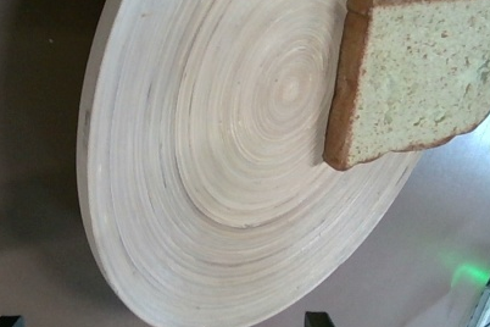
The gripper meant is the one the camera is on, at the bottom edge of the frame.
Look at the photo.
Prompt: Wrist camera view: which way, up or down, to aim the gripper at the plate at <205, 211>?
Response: up

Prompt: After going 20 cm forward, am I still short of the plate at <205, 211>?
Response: no

